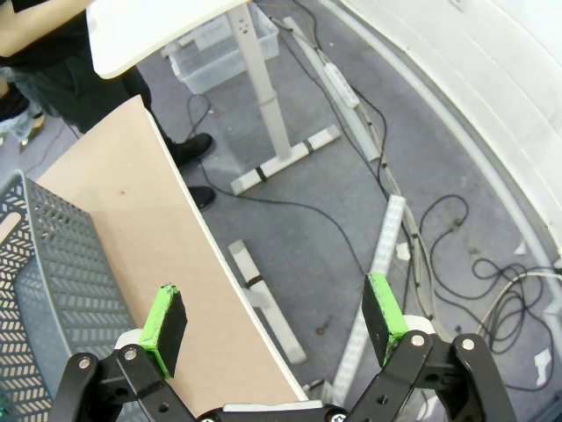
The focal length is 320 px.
How much further away from here is the spot at pixel (312, 267) than the spot at pixel (49, 295) in inches? Format: JSON
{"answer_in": 39.0}

Is the spot at pixel (178, 86) set back farther from the camera than the spot at pixel (396, 279)? Format: JSON
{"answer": true}

The spot at pixel (334, 328): more than 30 inches from the lens or not? Format: JSON
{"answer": true}

Less than 30 inches from the camera: is that where the spot at pixel (347, 286) is? Format: JSON
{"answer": false}

Quick one: depth of the spot at pixel (507, 258) in inches? Format: JSON
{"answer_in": 41.8}

